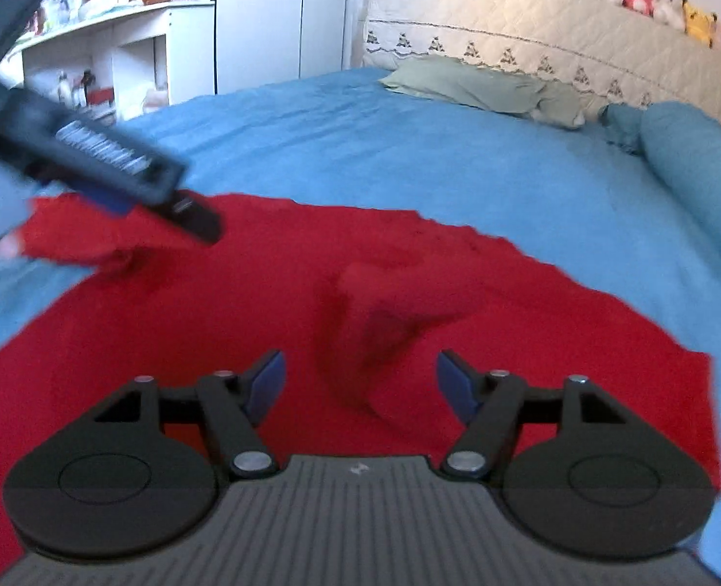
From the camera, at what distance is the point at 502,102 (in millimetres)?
941

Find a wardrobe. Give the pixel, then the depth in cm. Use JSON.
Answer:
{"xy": [259, 27], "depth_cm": 98.5}

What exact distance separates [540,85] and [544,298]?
1.04m

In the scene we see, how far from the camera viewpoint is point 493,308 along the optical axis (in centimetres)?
26.5

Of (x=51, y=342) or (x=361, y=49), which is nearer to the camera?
(x=51, y=342)

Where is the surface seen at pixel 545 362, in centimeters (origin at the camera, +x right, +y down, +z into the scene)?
(12.7, 4.9, 22.3)

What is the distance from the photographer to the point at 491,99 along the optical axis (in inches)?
37.43

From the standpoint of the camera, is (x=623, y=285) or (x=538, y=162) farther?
(x=538, y=162)

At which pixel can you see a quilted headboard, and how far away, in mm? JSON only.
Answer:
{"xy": [548, 33], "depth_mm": 1049}

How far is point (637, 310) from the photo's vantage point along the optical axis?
28.3 cm

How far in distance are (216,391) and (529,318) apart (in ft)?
0.79

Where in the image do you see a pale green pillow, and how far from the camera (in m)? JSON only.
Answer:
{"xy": [480, 85], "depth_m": 0.967}

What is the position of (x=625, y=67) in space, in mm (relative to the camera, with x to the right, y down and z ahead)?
(1102, -913, 970)

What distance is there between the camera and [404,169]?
0.49 metres

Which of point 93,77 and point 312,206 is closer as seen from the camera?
point 312,206

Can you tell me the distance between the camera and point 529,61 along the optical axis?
1.14 m

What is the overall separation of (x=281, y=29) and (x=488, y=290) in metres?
1.34

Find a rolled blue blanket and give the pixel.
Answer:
(694, 150)

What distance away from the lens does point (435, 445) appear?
0.597ft

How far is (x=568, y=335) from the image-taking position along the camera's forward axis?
0.800 feet

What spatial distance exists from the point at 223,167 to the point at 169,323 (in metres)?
0.31
